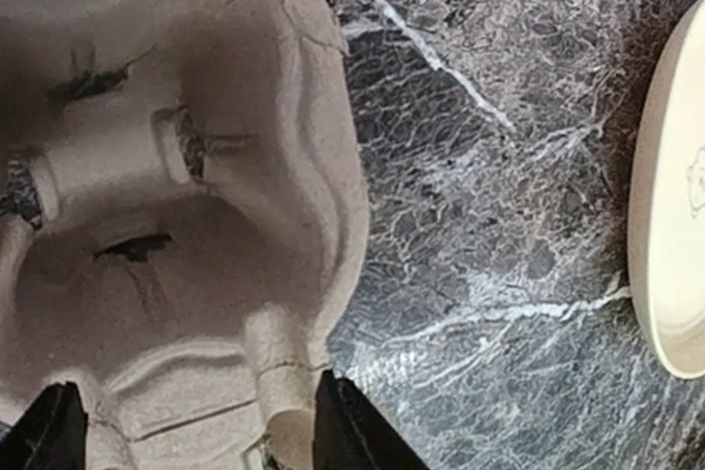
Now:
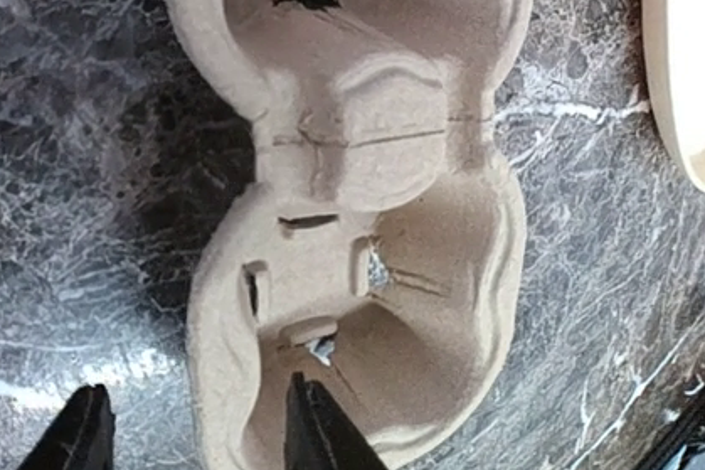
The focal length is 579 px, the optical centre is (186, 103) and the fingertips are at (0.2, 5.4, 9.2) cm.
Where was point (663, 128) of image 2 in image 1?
[641, 316]
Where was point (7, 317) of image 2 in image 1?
out of view
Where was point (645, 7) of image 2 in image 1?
[632, 191]
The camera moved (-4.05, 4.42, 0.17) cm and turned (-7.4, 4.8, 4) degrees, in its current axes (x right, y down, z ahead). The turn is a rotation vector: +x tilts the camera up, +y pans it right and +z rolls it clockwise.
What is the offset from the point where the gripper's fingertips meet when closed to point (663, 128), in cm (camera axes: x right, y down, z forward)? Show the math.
Match in image 1: (641, 316)
Lens distortion: too large to triangulate
Depth by eye ~ 21.2 cm
Right of the camera ~ 23.0 cm
Down from the camera ~ 1.2 cm
From the fingertips = (right, down, depth) - fingertips = (23.0, 1.2, 21.2) - (0.2, 5.4, 9.2) = (22.8, -4.2, 12.0) cm
If I closed now, would that point be between the fingertips? no
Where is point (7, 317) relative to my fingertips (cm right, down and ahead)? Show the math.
Match in image 1: out of view, so can't triangulate
Depth by eye ~ 14.8 cm
Right of the camera ~ -5.0 cm
Down from the camera ~ 5.9 cm
From the fingertips = (right, down, depth) - fingertips = (-5.0, 5.9, 14.8) - (0.2, 5.4, 9.2) = (-5.2, 0.5, 5.6) cm
If I closed now, would that point be between the fingertips? no
